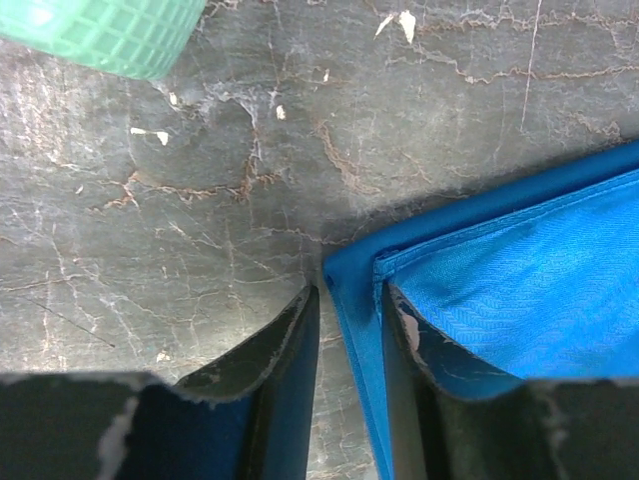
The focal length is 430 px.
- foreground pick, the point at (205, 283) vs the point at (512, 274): point at (205, 283)
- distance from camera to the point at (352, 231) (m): 0.144
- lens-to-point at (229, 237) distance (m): 0.134
